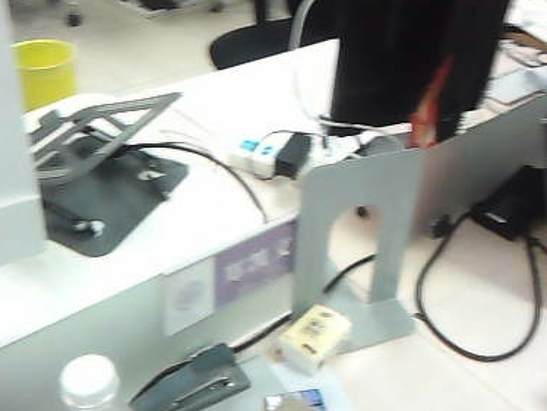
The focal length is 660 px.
Which is more close to camera, the point at x=103, y=6 or the point at x=383, y=388? -> the point at x=383, y=388
I'd like the distance from the camera to the point at x=329, y=379. -> 0.759 m
which is nearer, the point at x=329, y=303 or the point at x=138, y=53 -> the point at x=329, y=303
